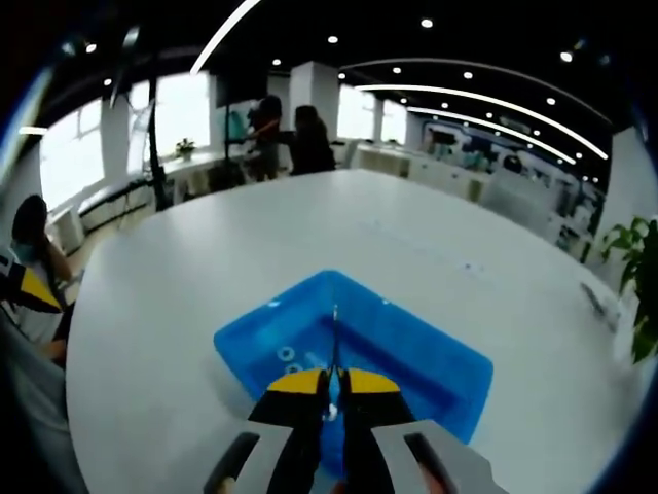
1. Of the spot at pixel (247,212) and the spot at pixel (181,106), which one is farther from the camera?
the spot at pixel (181,106)
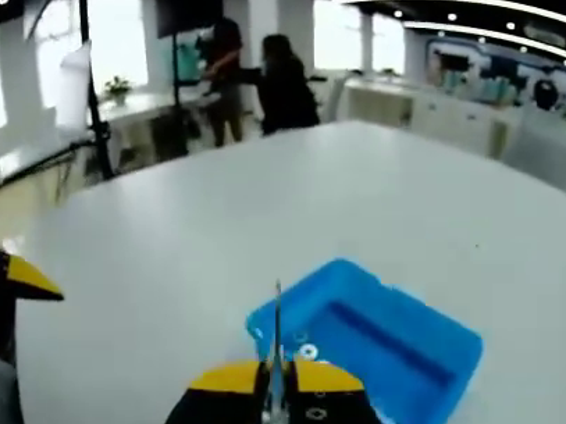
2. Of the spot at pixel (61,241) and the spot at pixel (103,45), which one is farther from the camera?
the spot at pixel (103,45)
